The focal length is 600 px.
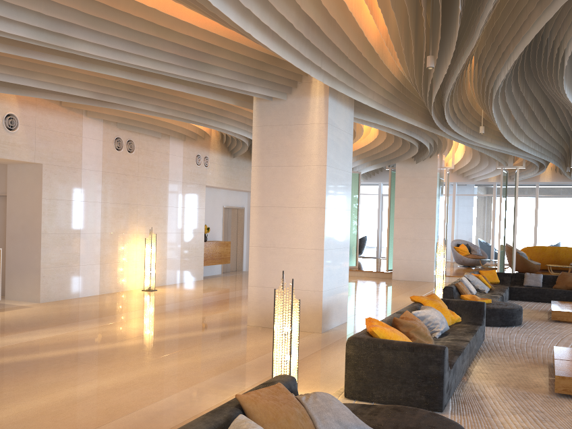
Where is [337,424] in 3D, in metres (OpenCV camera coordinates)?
(0.31, 1.27, 3.57)

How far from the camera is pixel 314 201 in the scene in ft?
29.4

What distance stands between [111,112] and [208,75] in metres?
4.98

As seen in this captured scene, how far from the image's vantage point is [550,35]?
712 cm

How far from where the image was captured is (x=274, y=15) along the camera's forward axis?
6.18 meters

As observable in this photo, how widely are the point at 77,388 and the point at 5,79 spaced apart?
4933 mm

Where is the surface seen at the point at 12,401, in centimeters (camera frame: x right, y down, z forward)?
(-240, 164, 519)

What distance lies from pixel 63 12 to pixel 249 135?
735 centimetres

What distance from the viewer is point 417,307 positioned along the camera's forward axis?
7.77 m

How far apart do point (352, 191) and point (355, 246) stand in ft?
6.01

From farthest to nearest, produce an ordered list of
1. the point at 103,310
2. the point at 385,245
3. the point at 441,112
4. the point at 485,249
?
the point at 385,245 > the point at 485,249 > the point at 441,112 > the point at 103,310

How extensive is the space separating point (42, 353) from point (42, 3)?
391 cm

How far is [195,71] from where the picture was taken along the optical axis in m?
7.98

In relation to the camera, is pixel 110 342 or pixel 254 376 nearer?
pixel 254 376

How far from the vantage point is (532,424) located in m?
4.91

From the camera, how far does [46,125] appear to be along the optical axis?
11.3 m

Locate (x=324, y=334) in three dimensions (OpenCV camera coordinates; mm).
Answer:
(565, 1777, 8813)

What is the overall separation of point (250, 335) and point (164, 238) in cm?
676

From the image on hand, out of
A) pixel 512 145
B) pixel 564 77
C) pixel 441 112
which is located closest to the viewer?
pixel 564 77

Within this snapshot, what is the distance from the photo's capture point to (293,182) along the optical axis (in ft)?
29.9

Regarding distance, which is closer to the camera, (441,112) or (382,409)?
(382,409)

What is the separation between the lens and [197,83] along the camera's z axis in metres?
8.94
